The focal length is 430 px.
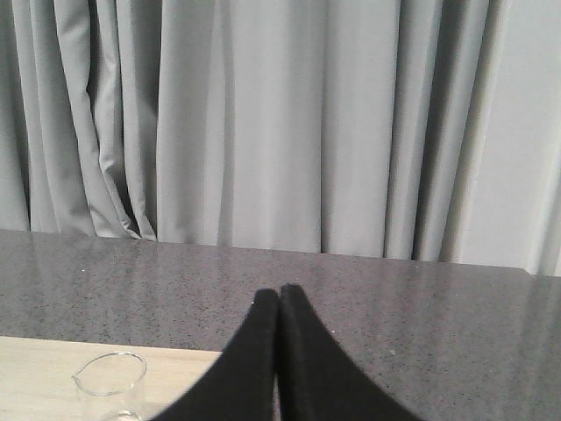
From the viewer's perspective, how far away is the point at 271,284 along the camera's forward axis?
637 mm

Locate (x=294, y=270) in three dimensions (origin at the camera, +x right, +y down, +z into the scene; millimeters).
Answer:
(18, 111, 689)

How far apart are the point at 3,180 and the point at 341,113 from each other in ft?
1.949

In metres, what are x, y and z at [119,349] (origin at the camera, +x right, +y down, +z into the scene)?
(-0.167, 0.151, 0.441)

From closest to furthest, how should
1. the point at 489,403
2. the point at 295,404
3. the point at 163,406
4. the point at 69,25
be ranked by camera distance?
the point at 295,404, the point at 163,406, the point at 489,403, the point at 69,25

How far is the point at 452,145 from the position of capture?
2.318 ft

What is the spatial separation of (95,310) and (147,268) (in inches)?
5.13

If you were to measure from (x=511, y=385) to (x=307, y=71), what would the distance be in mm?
504

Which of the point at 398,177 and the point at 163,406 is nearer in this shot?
the point at 163,406

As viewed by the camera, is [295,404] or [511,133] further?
[511,133]

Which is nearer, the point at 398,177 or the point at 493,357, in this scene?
the point at 493,357

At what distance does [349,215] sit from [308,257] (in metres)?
0.103

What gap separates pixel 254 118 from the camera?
2.408 feet

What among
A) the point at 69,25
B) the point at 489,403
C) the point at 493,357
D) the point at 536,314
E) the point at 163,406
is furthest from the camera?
the point at 69,25

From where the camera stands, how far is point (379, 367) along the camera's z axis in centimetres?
46.9

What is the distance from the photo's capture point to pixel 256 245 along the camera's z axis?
78.1 centimetres

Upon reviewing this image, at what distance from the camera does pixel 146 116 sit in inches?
27.75

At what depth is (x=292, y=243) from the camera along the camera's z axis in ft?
2.498

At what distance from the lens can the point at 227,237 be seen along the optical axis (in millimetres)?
790

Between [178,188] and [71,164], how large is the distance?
0.186 meters

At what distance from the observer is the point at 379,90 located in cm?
67.9

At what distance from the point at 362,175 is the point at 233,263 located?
0.854 feet

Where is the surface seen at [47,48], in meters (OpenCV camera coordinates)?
(-0.366, -0.237, 0.672)
